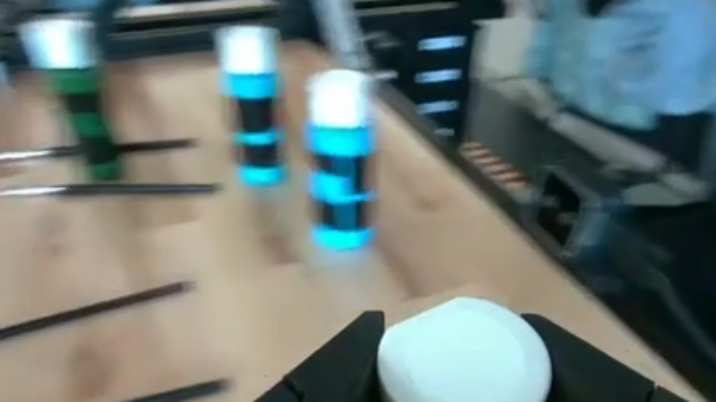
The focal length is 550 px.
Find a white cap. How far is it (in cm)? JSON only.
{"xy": [339, 87], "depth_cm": 26.8}
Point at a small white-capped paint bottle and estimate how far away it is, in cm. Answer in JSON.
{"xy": [461, 355], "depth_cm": 8.5}
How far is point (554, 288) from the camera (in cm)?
30.7
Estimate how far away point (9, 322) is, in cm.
26.7
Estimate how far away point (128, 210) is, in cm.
34.5
